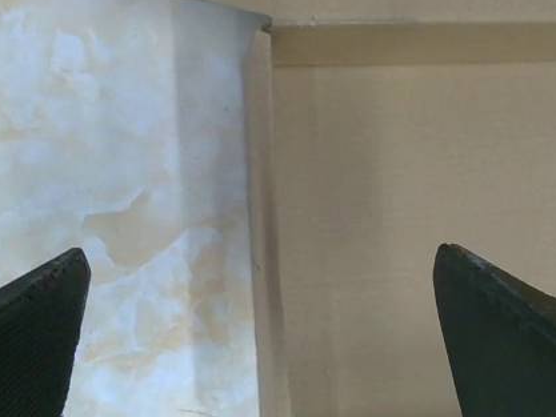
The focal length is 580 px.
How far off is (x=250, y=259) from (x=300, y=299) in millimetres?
29

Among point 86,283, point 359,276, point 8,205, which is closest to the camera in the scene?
point 86,283

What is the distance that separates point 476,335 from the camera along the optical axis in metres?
0.121

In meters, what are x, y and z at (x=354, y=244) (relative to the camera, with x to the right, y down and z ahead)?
(0.034, 0.016, 0.259)

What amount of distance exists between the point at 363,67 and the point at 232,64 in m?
0.058

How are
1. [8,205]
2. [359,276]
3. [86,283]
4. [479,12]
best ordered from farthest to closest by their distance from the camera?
1. [359,276]
2. [8,205]
3. [479,12]
4. [86,283]

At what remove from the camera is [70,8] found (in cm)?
23.5

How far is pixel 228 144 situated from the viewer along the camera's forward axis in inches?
9.77

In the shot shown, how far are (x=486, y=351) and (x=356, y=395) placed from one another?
0.157 meters

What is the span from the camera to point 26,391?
10.7 centimetres

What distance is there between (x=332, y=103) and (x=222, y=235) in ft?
0.248

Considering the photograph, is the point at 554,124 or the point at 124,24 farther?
the point at 554,124

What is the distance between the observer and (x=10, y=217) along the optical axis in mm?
236

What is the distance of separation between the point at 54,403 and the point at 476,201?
0.673 feet

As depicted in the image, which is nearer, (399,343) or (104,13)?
(104,13)

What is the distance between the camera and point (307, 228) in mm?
255

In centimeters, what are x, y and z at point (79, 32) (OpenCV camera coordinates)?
(-8.3, -7.4, 23.6)

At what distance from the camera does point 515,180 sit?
268 millimetres

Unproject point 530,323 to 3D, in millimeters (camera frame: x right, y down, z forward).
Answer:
(42, 19, 98)

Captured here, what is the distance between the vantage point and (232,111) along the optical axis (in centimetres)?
24.8

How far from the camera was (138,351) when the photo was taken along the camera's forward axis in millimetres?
247

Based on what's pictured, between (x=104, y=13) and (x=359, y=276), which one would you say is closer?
(x=104, y=13)

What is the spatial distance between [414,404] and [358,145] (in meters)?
0.120
